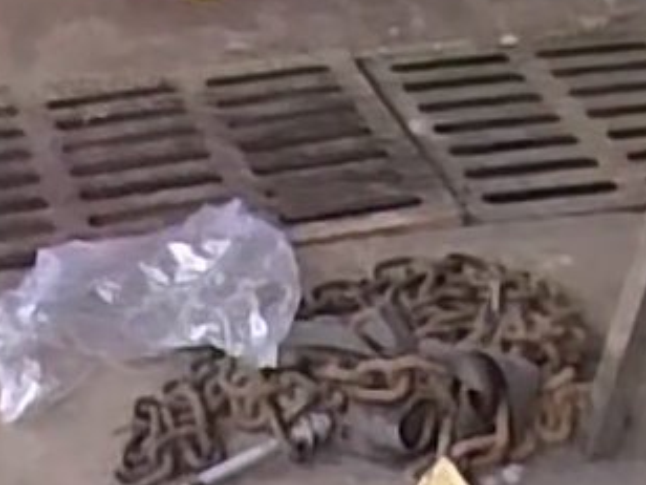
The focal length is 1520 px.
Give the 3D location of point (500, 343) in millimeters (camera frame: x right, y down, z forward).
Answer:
(154, 88, 1347)

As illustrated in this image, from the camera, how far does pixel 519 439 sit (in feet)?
4.201

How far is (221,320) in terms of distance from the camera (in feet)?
4.311

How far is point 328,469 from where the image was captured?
4.067ft

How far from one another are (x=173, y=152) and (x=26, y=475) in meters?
0.573

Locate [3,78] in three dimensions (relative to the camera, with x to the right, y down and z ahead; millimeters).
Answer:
(-412, -211, 1956)

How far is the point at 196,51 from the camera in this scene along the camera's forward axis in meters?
1.948

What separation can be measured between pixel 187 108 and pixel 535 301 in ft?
1.802

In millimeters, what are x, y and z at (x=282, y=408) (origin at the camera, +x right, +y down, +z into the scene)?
(-34, 138, 1271)

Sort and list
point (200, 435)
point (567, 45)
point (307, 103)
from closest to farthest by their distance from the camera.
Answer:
point (200, 435), point (307, 103), point (567, 45)

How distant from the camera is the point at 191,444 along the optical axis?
1.245m

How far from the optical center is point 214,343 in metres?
1.318

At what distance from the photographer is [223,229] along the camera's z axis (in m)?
1.470

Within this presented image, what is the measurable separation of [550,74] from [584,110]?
9.4cm

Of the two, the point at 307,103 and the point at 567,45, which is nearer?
the point at 307,103

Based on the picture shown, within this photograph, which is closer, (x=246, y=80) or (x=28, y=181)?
(x=28, y=181)

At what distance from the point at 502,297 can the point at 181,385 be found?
331 mm

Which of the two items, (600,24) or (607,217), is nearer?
(607,217)

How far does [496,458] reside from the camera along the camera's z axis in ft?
4.084

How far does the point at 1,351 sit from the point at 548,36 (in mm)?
995

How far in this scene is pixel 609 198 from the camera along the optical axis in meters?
1.692

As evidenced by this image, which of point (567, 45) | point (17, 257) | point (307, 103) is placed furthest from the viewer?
point (567, 45)

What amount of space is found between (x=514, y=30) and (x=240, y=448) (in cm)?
96.5
